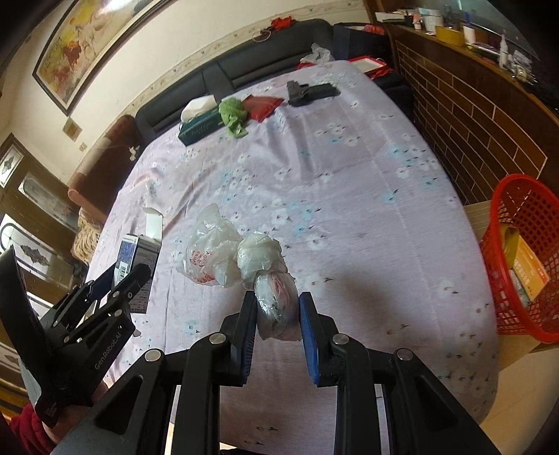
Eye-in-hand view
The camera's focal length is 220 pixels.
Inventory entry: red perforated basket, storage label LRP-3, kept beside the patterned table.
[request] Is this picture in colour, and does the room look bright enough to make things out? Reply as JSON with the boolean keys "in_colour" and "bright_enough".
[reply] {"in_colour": true, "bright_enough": true}
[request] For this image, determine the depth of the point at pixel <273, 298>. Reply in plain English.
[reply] In this image, the depth of the point at pixel <273, 298> is roughly 10.8cm.
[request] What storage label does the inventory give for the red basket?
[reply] The red basket's storage label is LRP-3.
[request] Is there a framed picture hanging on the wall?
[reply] Yes, a framed picture hangs on the wall at the upper left.
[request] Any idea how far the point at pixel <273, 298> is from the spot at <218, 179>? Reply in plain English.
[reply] The real-world distance between the point at pixel <273, 298> and the spot at <218, 179> is approximately 33.4cm.
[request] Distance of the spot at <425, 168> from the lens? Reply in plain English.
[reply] The z-distance from the camera to the spot at <425, 168> is 22.3cm.
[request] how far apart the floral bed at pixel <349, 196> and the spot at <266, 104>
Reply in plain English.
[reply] The straight-line distance between the floral bed at pixel <349, 196> and the spot at <266, 104> is 34.4cm.
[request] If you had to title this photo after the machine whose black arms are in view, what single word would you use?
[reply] Robot
